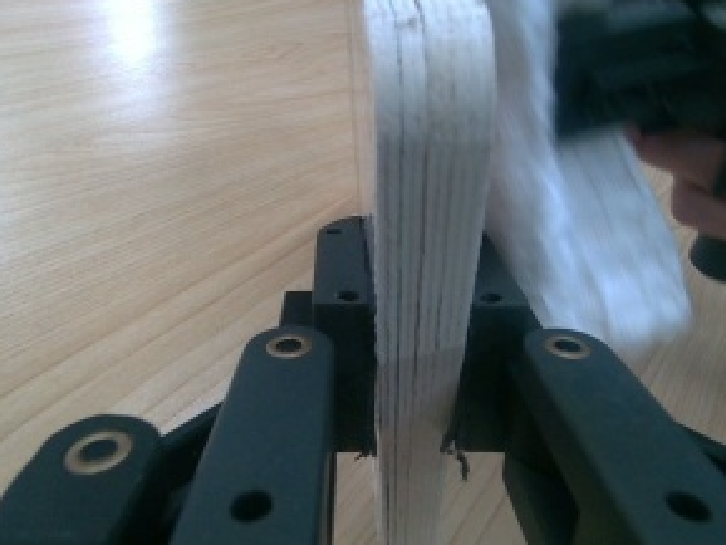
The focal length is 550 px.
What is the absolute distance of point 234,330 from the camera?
7.14 inches

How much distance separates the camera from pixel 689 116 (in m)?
0.11

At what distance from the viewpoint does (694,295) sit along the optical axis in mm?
254

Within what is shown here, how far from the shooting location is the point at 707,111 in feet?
0.36

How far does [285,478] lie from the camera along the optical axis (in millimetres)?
53

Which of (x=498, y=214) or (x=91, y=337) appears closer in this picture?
(x=498, y=214)

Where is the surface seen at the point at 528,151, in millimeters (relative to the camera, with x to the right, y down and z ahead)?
(33, -24, 110)

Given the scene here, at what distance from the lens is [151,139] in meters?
0.26

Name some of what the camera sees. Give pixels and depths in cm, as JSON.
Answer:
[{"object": "wooden board", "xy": [430, 199], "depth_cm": 6.4}]

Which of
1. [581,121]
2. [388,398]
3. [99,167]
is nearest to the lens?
[388,398]

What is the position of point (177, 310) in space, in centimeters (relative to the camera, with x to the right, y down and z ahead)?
(-6.2, 1.3, 18.3)

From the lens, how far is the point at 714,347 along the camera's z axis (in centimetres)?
22.7

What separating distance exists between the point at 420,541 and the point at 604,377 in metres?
0.05

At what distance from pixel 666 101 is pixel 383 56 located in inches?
3.17

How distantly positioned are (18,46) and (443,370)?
0.34 meters

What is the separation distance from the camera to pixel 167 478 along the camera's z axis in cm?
6.2

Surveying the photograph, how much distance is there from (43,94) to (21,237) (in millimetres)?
116

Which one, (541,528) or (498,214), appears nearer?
(541,528)
